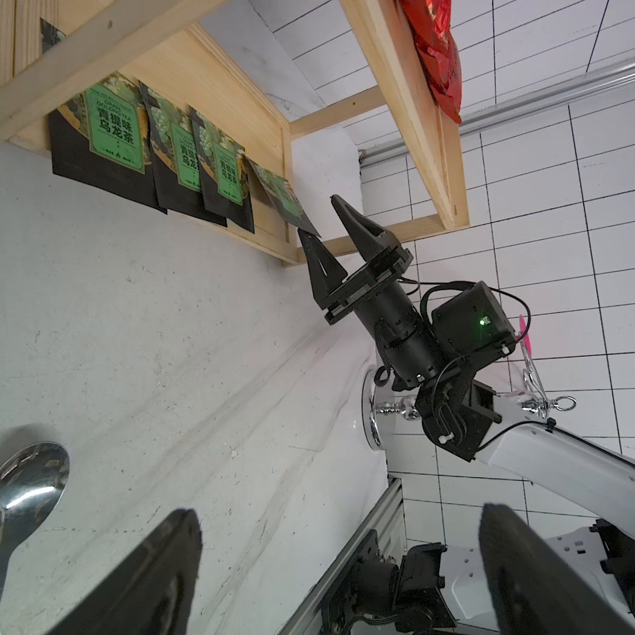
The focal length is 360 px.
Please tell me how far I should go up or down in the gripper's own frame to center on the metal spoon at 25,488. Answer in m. down by 0.068
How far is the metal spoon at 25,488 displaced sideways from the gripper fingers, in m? left by 0.158
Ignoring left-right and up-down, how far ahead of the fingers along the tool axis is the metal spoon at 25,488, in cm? 6.5
